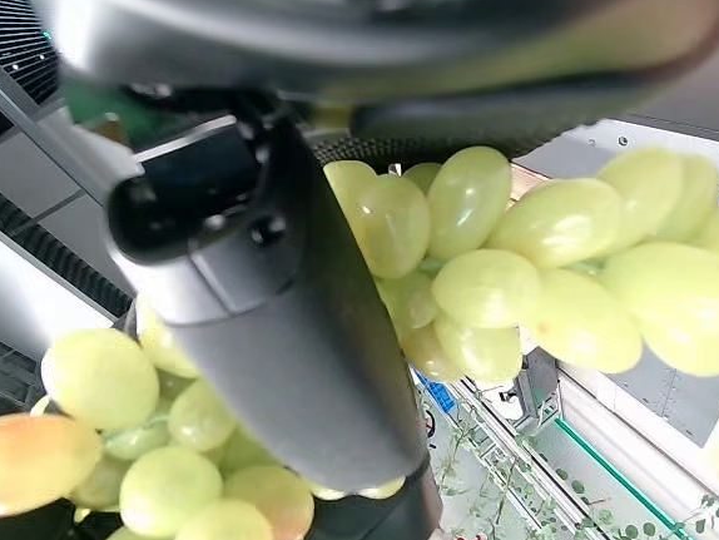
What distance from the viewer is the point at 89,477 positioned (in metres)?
0.092

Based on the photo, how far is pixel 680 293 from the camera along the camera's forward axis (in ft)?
0.285

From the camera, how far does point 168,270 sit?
5.2cm

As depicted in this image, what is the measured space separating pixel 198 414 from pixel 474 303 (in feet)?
0.231

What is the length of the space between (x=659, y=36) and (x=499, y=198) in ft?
0.150

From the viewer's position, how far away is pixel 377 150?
95mm

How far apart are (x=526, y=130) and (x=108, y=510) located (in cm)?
12.9

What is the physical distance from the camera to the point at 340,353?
6.3 centimetres

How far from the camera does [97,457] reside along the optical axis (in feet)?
0.297

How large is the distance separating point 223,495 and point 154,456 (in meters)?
0.019

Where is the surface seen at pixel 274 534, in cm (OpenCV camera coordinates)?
(-2.0, 6.4, 9.1)

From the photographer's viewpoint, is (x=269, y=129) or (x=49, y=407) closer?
(x=269, y=129)

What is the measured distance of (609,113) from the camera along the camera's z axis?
0.195ft

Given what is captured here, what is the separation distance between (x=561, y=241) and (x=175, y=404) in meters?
0.101

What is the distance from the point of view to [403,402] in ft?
0.257

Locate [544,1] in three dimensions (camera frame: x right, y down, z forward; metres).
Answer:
(0.020, -0.029, 0.041)

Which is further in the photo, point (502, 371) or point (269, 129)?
point (502, 371)

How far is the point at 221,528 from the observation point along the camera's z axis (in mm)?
84

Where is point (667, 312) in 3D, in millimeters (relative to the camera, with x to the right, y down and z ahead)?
(74, 10, 89)

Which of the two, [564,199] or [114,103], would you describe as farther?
[564,199]

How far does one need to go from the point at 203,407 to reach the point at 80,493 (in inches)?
1.36
